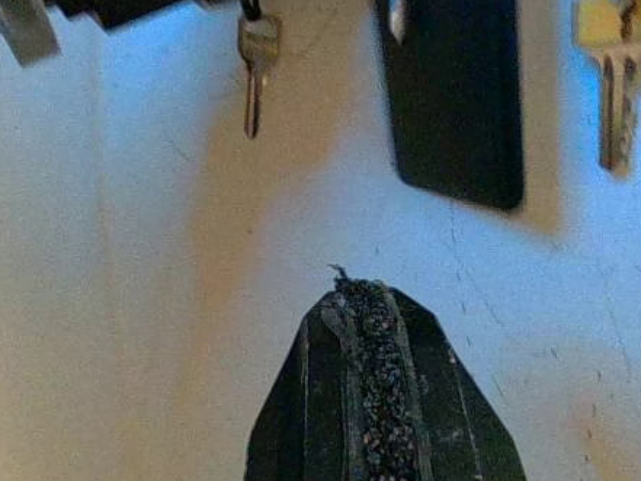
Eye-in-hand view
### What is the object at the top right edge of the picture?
A key with a yellow head

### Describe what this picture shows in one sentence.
A dark gripper points over a pale, scuffed surface with keys and a flat black rectangular object near the top.

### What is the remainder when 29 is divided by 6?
Five

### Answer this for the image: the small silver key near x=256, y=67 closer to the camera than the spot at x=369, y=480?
no

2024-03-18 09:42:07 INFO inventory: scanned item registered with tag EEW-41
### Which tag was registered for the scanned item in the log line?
The registered tag was EEW-41.

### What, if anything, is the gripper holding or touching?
The gripper does not appear to be holding anything.

